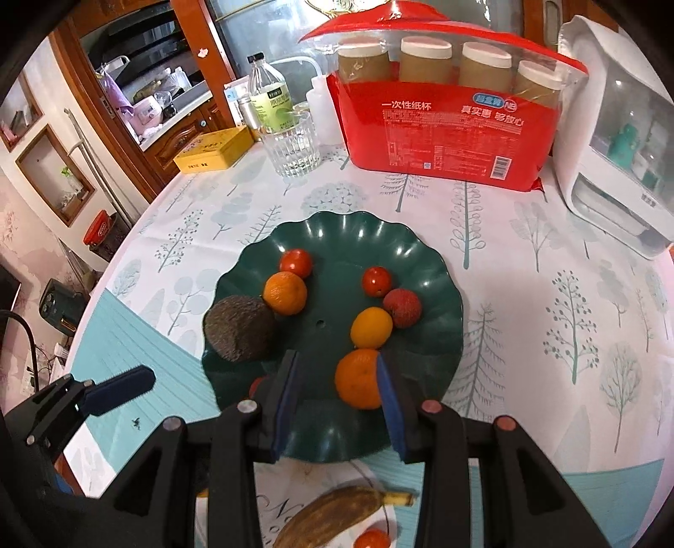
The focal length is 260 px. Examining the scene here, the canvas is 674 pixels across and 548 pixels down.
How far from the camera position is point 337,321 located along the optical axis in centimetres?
23.1

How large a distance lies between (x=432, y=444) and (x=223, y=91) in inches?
27.71

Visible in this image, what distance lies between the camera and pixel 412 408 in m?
0.078

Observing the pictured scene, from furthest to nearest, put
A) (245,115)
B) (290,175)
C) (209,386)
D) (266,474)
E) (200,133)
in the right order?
1. (200,133)
2. (245,115)
3. (290,175)
4. (209,386)
5. (266,474)

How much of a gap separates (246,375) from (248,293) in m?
0.086

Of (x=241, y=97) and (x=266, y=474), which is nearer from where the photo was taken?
(x=266, y=474)

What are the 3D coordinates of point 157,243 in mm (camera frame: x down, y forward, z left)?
(-84, 372, 322)

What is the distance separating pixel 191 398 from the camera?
0.737 ft

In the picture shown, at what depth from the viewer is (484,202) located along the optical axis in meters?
0.279

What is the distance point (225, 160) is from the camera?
42.3 centimetres

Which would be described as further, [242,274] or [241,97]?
[241,97]

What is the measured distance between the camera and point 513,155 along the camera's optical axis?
0.752 feet

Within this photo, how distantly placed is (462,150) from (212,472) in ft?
1.155

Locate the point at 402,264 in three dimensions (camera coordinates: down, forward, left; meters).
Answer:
(-0.024, 0.240, -0.062)

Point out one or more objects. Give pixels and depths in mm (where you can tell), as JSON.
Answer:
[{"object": "small tomato", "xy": [370, 539]}, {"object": "mandarin", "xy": [358, 379], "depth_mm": 172}, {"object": "dark green scalloped plate", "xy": [379, 236], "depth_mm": 255}, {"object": "browned banana", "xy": [337, 514]}]

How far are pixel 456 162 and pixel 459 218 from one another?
8.0 cm

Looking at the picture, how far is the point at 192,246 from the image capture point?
33.9 centimetres

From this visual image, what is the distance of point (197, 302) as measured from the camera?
28.4 centimetres
